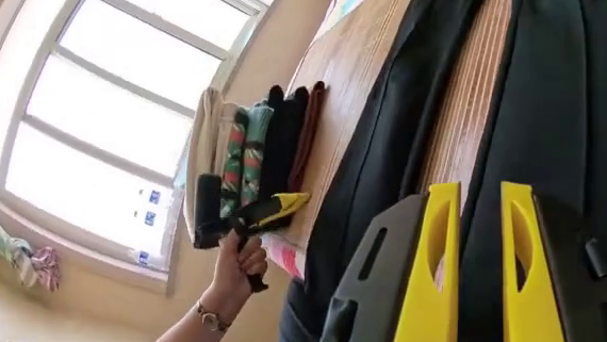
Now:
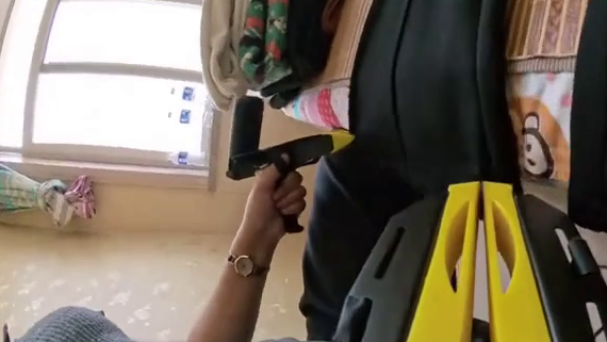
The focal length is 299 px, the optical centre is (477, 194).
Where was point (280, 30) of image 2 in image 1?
[254, 191]
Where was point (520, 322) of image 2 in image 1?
moved
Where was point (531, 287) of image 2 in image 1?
moved
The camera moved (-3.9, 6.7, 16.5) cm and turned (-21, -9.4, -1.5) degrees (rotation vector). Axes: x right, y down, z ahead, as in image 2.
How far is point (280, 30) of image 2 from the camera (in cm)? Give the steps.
Same point in image 1: (254, 191)
Lens distortion: too large to triangulate
Depth ≈ 44.3 cm
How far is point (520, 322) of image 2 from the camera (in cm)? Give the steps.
Same point in image 1: it moved, so can't triangulate
Depth ≈ 6.9 cm
